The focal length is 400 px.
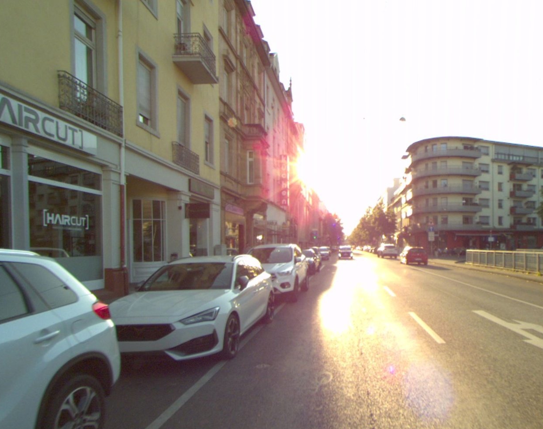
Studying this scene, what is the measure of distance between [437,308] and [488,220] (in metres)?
58.9

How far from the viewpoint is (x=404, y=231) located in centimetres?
7173

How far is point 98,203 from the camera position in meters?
11.9

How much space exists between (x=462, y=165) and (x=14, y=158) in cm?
6103

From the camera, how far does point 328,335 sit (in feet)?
23.9

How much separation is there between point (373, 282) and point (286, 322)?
897 cm

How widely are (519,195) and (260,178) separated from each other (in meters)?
53.4

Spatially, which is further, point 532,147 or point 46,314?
point 532,147

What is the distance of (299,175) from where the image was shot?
55332mm

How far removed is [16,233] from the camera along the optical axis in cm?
894

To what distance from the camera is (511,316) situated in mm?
8002

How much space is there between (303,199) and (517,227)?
3521cm

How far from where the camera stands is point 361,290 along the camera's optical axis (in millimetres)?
14196

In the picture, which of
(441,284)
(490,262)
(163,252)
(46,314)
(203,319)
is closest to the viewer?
(46,314)

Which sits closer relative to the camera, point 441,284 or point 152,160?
point 152,160

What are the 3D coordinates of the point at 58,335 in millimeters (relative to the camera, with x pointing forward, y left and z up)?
(3158, 1483, -890)

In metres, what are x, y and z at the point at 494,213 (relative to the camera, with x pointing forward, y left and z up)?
(59.60, -36.21, 0.38)

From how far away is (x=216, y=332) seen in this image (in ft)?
17.5

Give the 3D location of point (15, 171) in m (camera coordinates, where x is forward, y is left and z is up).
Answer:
(9.01, 4.83, 0.77)

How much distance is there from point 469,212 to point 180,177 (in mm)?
54179

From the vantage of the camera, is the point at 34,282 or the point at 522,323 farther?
the point at 522,323

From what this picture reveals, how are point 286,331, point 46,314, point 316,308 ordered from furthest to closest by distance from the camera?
point 316,308 → point 286,331 → point 46,314

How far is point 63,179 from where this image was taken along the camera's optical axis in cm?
1347
